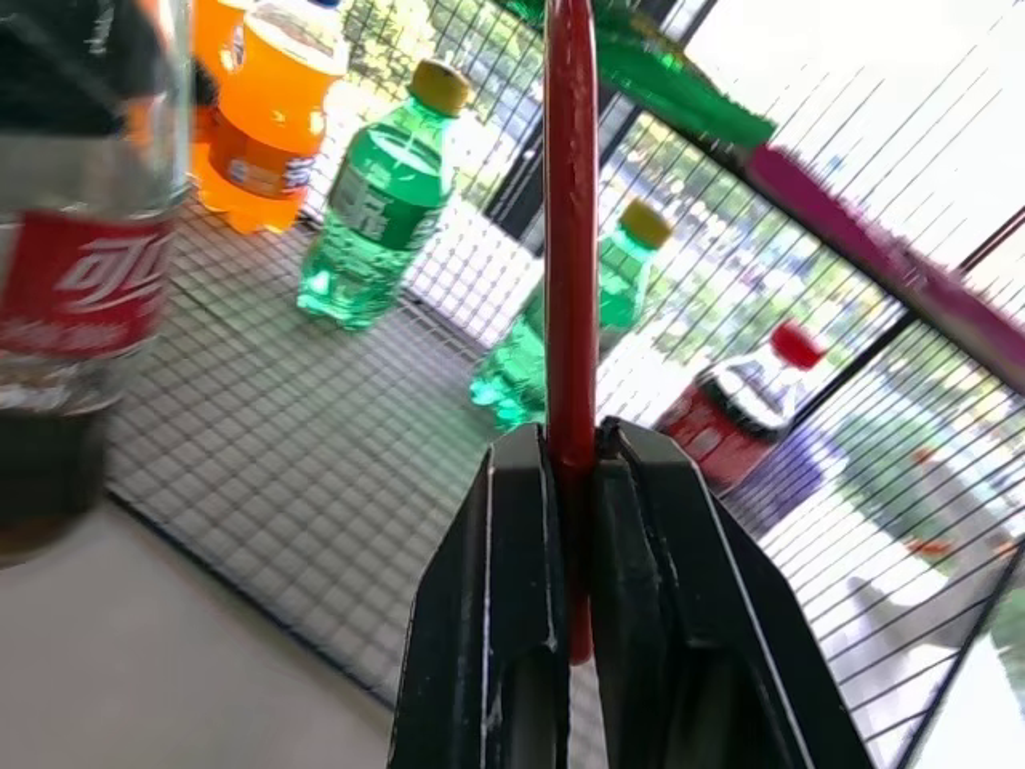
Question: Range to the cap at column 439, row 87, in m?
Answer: 0.311 m.

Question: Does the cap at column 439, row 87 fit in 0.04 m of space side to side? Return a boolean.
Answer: True

